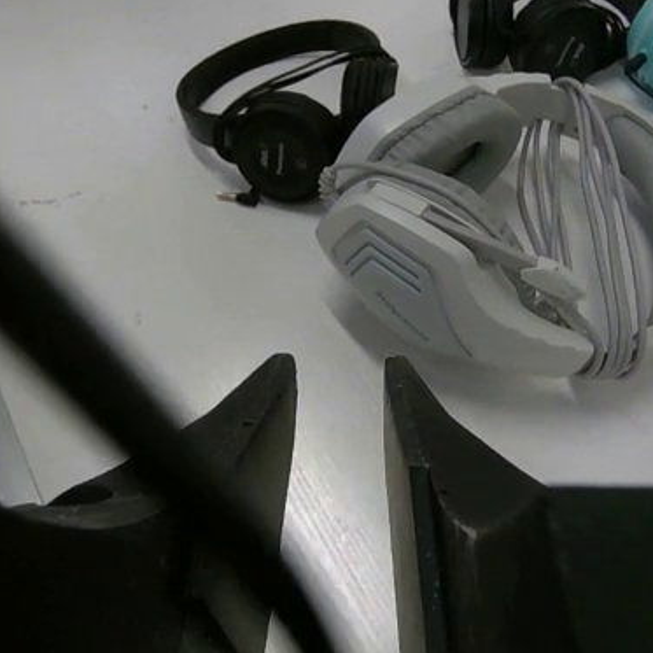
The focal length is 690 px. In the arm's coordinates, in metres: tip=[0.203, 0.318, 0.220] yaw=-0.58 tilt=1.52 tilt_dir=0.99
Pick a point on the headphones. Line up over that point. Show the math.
Headphones: pixel (275, 132)
Where the gripper would land: (369, 597)
Error right in the image ≈ -0.054 m
Error up in the image ≈ 0.247 m
Image right, in the arm's axes = (cos(yaw), sin(yaw)) = (cos(-0.58), sin(-0.58)) = (0.836, -0.548)
Image up, in the arm's axes = (-sin(yaw), cos(yaw)) = (0.548, 0.836)
Move = error right · image right + error up · image up = -0.054 · (0.836, -0.548) + 0.247 · (0.548, 0.836) = (0.090, 0.236) m
New position = tip + move = (0.203, 0.318) + (0.090, 0.236) = (0.293, 0.554) m
Distance to move = √(0.090² + 0.236²) = 0.253 m
Lined up already (within 0.02 m)? 0.253 ≥ 0.02, so no
